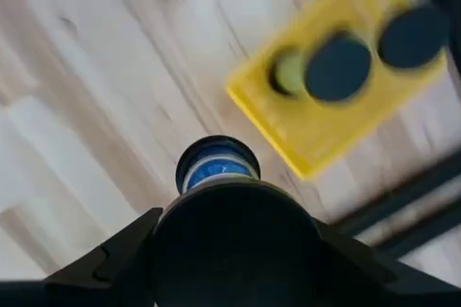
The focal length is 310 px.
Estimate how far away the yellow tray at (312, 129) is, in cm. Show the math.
Physical size ≈ 13.6 cm
Edge pixels: (296, 21), (380, 121)
Size in pixels = √((380 − 296)² + (121 − 21)²) = 131 px
Depth = focal length × physical size ÷ size in pixels = 310 × 13.6 ÷ 131 = 32.2 cm
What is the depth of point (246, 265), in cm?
7.9
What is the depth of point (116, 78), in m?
0.295
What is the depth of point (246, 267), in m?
0.079
